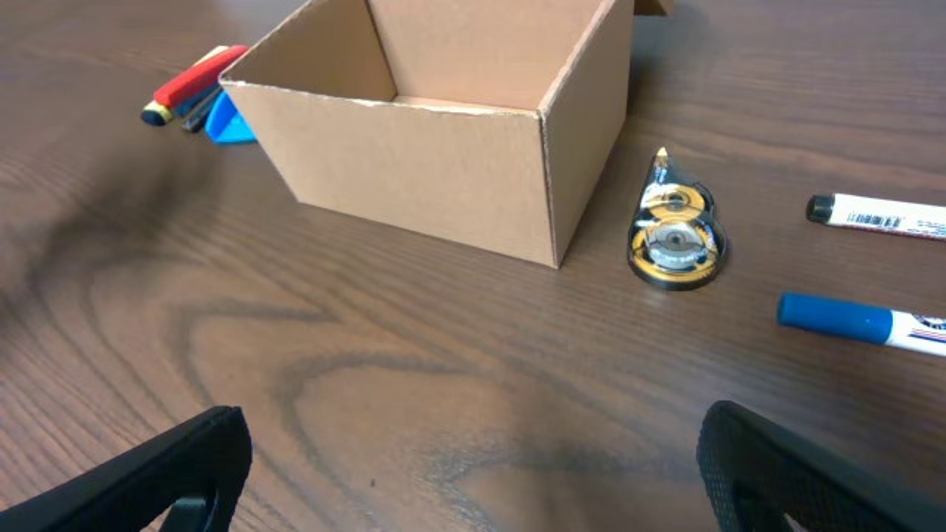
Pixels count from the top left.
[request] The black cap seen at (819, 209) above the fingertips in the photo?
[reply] Yes.
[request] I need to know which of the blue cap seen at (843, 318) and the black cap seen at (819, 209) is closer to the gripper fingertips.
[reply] The blue cap.
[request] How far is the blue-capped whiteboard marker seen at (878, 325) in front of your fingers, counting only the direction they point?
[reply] About 9.7 centimetres.
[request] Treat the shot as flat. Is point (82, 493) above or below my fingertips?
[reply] Below.
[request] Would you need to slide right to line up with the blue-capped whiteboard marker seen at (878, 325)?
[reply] Yes.
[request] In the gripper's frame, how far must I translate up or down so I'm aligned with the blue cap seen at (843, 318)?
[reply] 3.3 centimetres down.
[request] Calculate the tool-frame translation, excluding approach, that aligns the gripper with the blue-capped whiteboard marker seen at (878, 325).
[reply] 16.9 centimetres right, 3.3 centimetres down.
